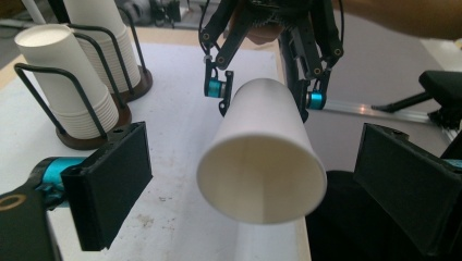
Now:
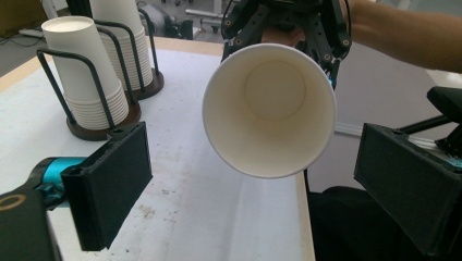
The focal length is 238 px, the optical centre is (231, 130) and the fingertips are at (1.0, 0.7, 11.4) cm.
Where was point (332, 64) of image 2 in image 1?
[323, 76]
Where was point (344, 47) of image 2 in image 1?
[335, 56]
